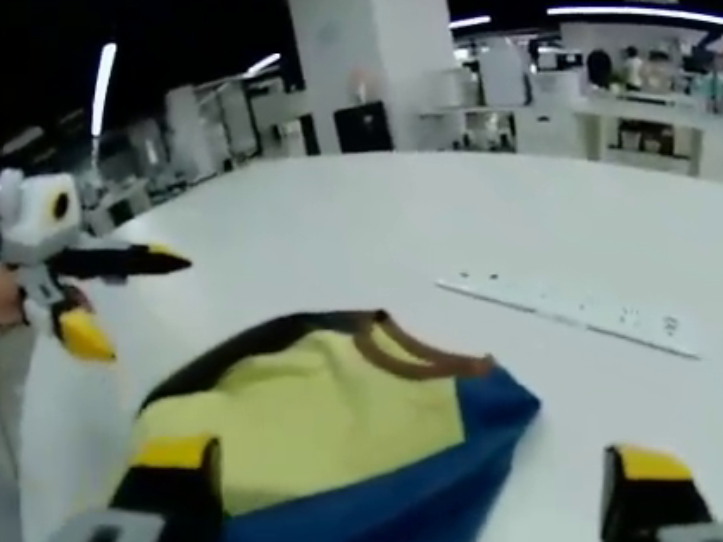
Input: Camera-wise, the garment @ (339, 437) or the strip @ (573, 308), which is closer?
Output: The garment, it seems.
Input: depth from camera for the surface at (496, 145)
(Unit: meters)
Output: It's about 2.424 m away.
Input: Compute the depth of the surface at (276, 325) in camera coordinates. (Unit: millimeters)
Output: About 364 mm from the camera.
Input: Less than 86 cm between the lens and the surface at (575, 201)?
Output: yes
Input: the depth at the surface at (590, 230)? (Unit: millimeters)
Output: That's 433 mm.
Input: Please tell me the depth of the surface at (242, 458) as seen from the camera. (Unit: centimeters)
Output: 20.6 cm.
